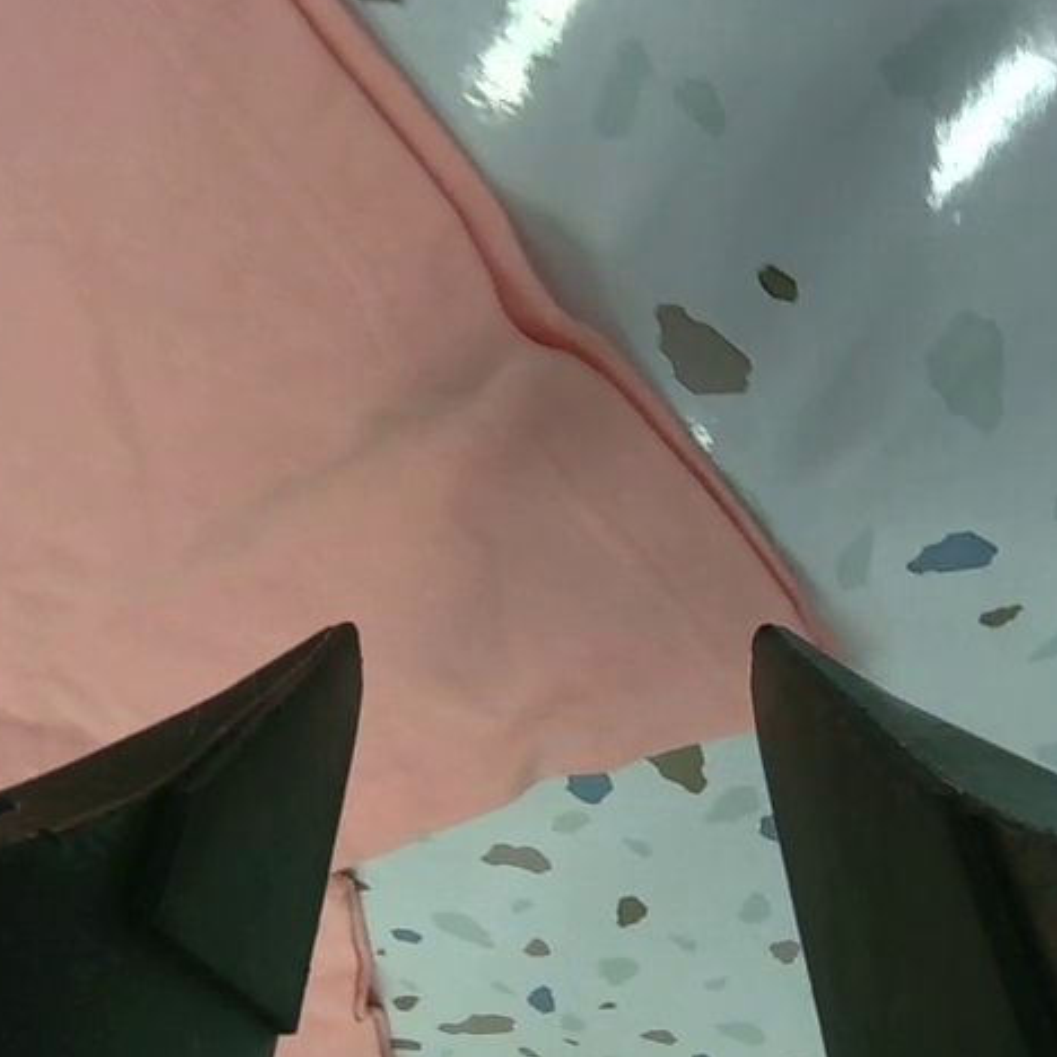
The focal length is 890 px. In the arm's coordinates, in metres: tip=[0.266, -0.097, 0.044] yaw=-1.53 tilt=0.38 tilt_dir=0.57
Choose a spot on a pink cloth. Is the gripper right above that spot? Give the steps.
Pink cloth: at (190, 387)
Spot straight below the gripper: (593, 529)
Gap right in the image ≈ -0.083 m
Gap up in the image ≈ 0.025 m
Image right, in the arm's axes = (cos(yaw), sin(yaw)) = (cos(-1.53), sin(-1.53)) = (0.041, -0.999)
Image up, in the arm's axes = (-sin(yaw), cos(yaw)) = (0.999, 0.041)
Move = gap right × image right + gap up × image up = -0.083 × (0.041, -0.999) + 0.025 × (0.999, 0.041) = (0.022, 0.084) m
New position = tip + move = (0.266, -0.097) + (0.022, 0.084) = (0.288, -0.013) m
Distance to move = √(0.022² + 0.084²) = 0.087 m
Lined up (within 0.02 m)? 0.087 ≥ 0.02, so no
